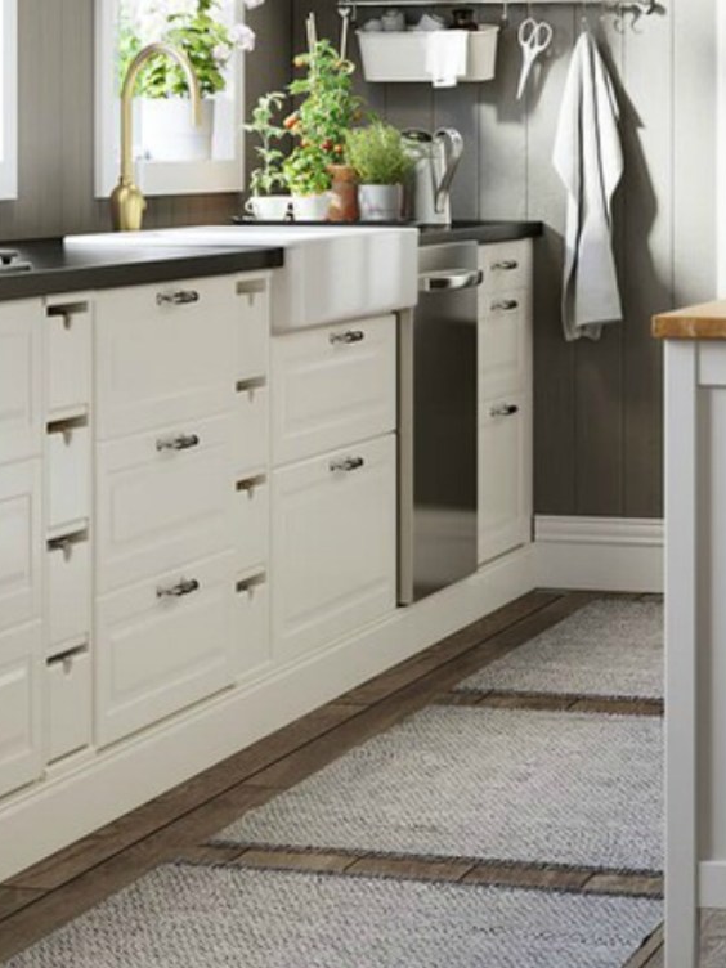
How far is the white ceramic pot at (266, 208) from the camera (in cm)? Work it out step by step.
Edges: (245, 209), (292, 207)
Real size ≈ 11.5 cm
Size in the image = sqrt((292 - 245)^2 + (209 - 207)^2) = 47 px
Focal length ≈ 2490 px
Distance from the camera = focal length * real size / size in the image = 2490 * 11.5 / 47 = 609.3 cm
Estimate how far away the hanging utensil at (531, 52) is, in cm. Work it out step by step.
Edges: (525, 19), (523, 97)
Real size ≈ 20.6 cm
Size in the image = sqrt((525 - 523)^2 + (97 - 19)^2) = 78 px
Distance from the camera = focal length * real size / size in the image = 2490 * 20.6 / 78 = 657.6 cm
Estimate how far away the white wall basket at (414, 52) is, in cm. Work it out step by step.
Edges: (359, 60), (497, 53)
Real size ≈ 36.3 cm
Size in the image = sqrt((497 - 359)^2 + (60 - 53)^2) = 138 px
Distance from the camera = focal length * real size / size in the image = 2490 * 36.3 / 138 = 655.0 cm
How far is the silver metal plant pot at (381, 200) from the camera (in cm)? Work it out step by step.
Edges: (357, 202), (404, 202)
Real size ≈ 11.4 cm
Size in the image = 404 - 357 = 47 px
Distance from the camera = focal length * real size / size in the image = 2490 * 11.4 / 47 = 604.0 cm
